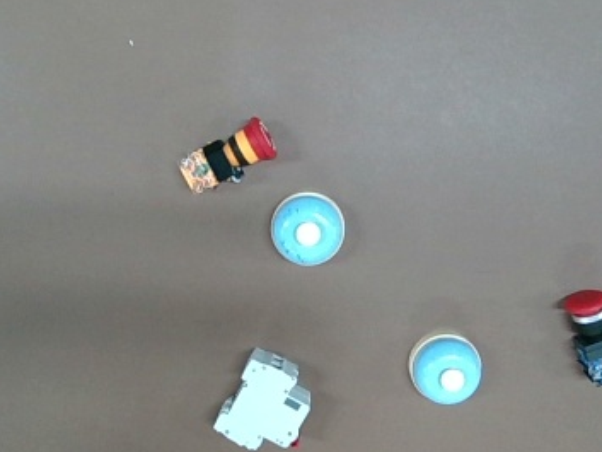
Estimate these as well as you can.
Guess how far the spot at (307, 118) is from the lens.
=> 56.9 centimetres
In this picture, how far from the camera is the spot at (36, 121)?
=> 58.0 centimetres
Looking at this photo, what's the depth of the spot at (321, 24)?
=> 55.9 centimetres
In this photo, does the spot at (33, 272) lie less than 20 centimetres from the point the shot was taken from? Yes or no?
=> No
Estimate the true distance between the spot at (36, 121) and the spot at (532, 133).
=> 42.8 centimetres
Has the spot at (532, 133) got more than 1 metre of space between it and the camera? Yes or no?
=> No
